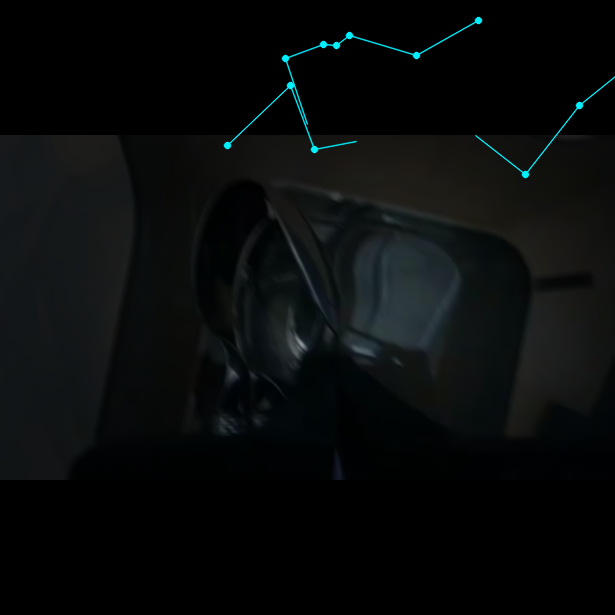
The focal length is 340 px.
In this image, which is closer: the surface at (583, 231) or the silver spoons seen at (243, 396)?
silver spoons seen at (243, 396)

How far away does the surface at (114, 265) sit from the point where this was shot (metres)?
0.123

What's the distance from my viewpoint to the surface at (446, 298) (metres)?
0.143

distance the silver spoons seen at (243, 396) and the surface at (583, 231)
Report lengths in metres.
0.165

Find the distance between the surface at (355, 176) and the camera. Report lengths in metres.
0.138

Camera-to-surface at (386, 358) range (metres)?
0.140

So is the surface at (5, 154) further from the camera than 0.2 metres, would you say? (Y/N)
N

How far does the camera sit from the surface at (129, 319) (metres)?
0.125

